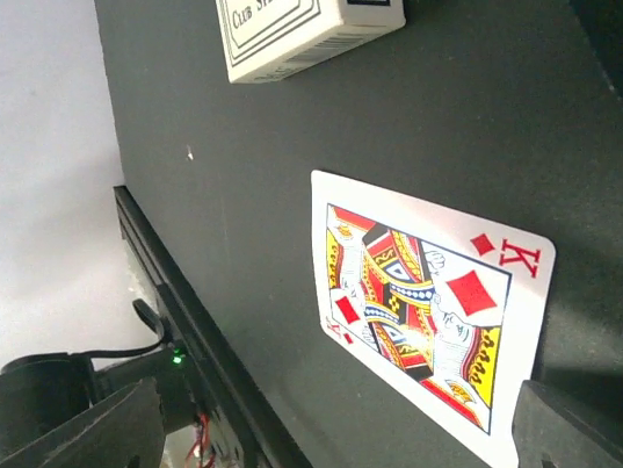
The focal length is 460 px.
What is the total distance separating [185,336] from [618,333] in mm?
307

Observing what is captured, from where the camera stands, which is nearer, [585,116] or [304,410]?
[585,116]

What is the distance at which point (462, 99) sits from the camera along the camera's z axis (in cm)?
9.3

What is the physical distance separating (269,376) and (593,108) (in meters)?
0.203

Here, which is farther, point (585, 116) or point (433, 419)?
point (433, 419)

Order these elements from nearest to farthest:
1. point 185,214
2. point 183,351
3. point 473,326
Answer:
point 473,326 < point 185,214 < point 183,351

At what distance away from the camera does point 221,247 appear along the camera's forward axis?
10.20 inches

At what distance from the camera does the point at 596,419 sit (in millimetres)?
68

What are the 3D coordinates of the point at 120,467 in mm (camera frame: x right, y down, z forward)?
(-33, 41, 78)

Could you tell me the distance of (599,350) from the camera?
0.079 metres

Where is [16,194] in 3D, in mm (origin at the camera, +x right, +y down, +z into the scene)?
(-336, -45, 525)

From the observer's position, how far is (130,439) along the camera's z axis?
8.1 cm

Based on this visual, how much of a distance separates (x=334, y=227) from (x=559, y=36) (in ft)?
0.282

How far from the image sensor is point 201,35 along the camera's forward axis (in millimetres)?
212

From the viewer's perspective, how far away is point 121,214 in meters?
0.565

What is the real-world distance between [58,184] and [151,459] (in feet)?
1.761

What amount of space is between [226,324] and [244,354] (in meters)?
0.025

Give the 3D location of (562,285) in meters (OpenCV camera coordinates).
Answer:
(0.047, 0.010, 0.082)

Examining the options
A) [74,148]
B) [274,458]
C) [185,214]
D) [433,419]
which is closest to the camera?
[433,419]

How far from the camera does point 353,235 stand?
13.8 centimetres

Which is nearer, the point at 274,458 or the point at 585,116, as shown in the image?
the point at 585,116

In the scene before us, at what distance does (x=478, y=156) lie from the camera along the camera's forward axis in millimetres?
92

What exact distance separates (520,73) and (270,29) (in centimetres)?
6.4
